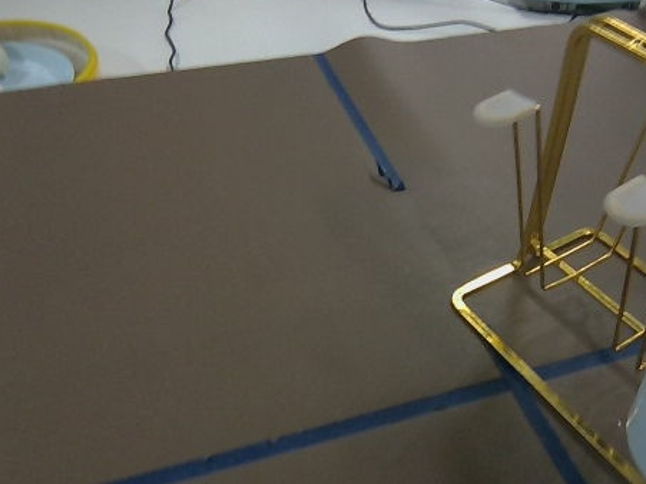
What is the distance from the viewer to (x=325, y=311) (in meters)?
0.37

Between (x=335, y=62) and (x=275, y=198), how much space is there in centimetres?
16.5

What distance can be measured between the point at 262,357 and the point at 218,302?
0.143 feet

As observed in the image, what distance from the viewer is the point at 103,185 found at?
0.43 meters

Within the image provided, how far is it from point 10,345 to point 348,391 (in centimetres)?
17.6

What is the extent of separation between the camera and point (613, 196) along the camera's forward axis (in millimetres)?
280

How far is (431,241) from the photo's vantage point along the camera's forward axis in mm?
403

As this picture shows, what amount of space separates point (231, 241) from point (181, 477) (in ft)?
0.47

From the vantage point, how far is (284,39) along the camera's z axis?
2.570 feet

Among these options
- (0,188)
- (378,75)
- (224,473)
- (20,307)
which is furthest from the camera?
(378,75)

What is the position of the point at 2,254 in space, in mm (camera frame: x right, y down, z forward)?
(-183, 7, 396)

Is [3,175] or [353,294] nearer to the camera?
[353,294]

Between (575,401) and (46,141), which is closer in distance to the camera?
(575,401)

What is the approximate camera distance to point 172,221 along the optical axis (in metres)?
0.41

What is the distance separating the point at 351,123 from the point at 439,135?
2.49 inches

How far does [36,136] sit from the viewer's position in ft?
1.52

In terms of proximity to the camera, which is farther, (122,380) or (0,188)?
(0,188)

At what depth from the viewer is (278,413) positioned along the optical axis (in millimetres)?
328

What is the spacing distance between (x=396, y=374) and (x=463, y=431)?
45 mm

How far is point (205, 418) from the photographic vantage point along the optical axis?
0.33 m

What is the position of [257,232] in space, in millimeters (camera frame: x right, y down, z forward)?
(-39, -6, 405)

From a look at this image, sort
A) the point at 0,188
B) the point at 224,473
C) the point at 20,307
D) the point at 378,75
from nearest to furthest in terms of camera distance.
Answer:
the point at 224,473 < the point at 20,307 < the point at 0,188 < the point at 378,75

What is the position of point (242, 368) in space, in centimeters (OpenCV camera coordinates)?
(-4.1, 6.5, 34.5)
